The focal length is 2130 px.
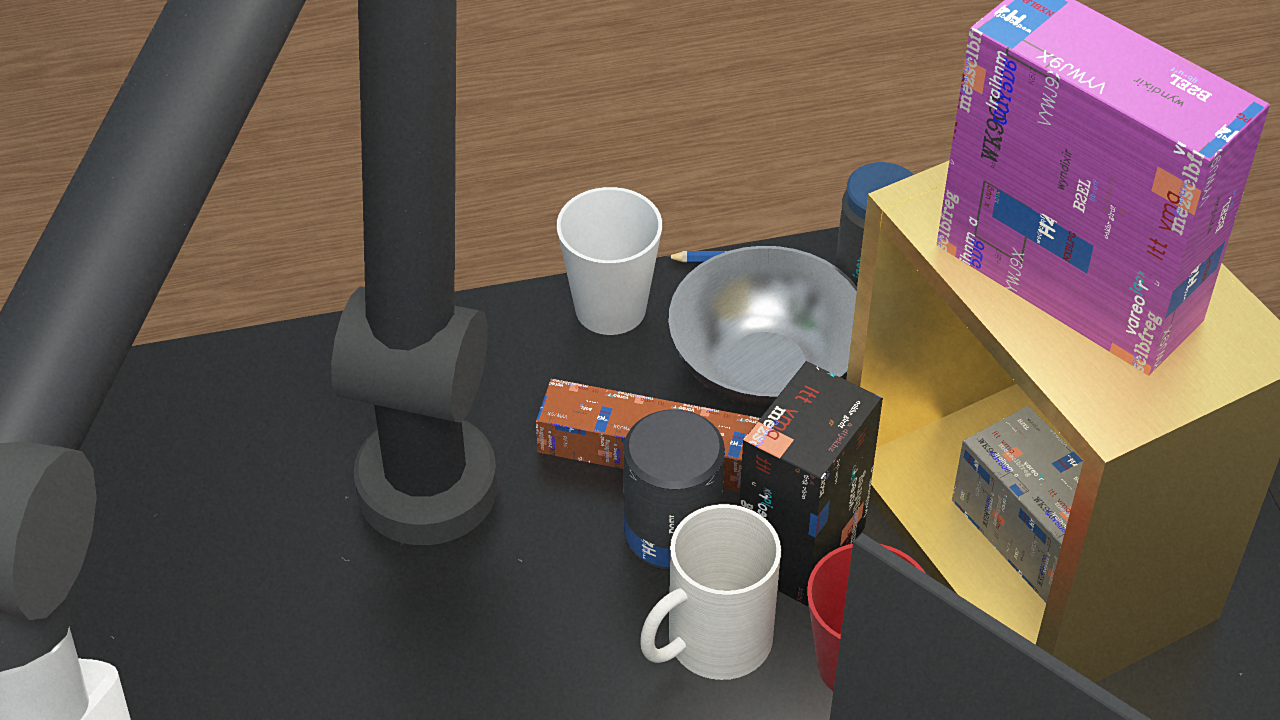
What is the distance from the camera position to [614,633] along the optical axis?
1.57 metres

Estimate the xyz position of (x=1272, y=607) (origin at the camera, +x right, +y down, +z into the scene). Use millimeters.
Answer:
(473, 185, 1589)

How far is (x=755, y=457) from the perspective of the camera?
149.7cm

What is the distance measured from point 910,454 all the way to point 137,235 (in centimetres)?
77.4

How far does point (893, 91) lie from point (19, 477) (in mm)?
2481

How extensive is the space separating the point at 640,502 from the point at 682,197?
5.410ft

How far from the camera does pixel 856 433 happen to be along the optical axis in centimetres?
149.6

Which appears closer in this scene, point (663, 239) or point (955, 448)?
point (955, 448)

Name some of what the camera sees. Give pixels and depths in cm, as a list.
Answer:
- bowl [762, 321]: 176.6 cm
- cup [609, 236]: 176.5 cm

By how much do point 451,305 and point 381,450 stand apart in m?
0.16

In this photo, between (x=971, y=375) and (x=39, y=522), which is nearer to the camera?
(x=39, y=522)

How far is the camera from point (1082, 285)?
1.34 m

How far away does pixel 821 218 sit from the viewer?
10.297 ft

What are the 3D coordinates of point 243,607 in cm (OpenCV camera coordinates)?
(-29.6, 18.5, 158.8)

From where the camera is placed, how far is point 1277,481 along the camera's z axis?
2.30 metres

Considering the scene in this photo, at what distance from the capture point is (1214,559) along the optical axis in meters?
1.50

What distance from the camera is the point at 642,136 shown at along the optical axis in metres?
3.25

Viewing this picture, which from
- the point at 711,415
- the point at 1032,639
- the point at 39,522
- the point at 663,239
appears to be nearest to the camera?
the point at 39,522
